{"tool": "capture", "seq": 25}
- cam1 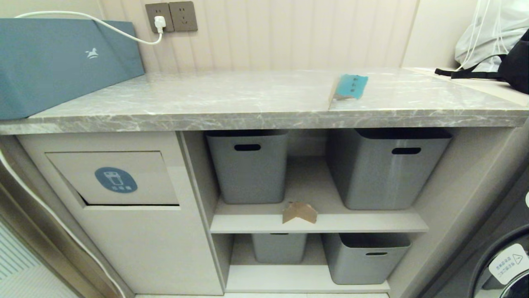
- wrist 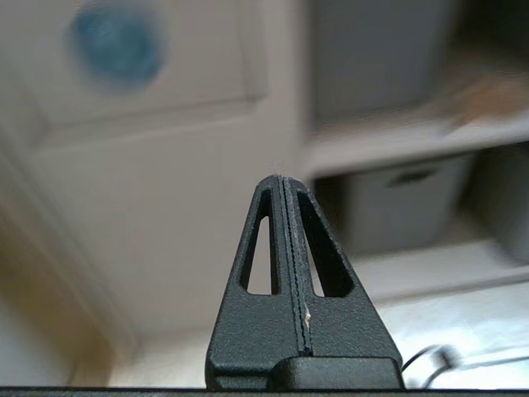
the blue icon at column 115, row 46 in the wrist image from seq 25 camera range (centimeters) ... 41
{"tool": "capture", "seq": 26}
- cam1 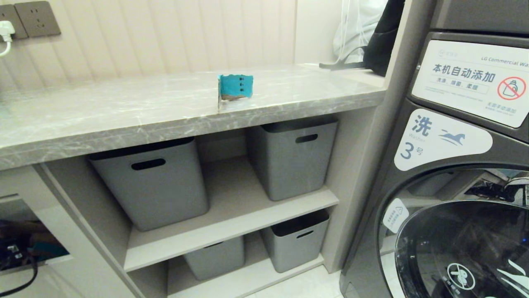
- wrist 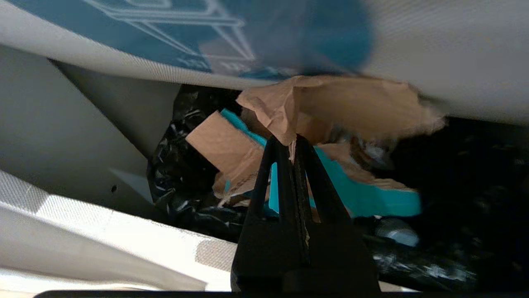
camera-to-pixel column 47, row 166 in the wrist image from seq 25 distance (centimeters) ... 49
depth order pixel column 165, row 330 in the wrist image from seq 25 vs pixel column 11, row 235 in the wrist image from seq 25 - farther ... pixel column 165, row 330 in the wrist image from seq 25
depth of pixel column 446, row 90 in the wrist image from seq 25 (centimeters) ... 69
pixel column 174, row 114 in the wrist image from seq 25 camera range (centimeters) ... 48
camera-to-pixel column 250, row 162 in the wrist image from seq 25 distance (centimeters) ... 53
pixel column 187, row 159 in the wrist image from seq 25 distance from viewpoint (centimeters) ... 51
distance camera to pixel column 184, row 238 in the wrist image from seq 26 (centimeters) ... 18
